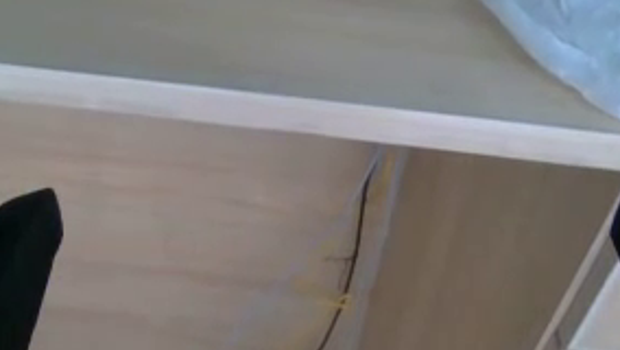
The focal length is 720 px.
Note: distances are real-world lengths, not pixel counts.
* **point [138, 202] / point [503, 134] distance:** 785 mm
* **point [212, 208] / point [284, 14] distance:** 677 mm
* **point [230, 29] / point [132, 88] distance:** 75 mm
* **nearest to cam (point [232, 173]|point [503, 134]):** Point [503, 134]
* **lens-to-point [230, 29] distance:** 409 mm
* **estimated depth of point [212, 208]:** 1074 mm
* **camera range to point [132, 88]:** 363 mm
* **viewer distance to point [138, 202]:** 1064 mm
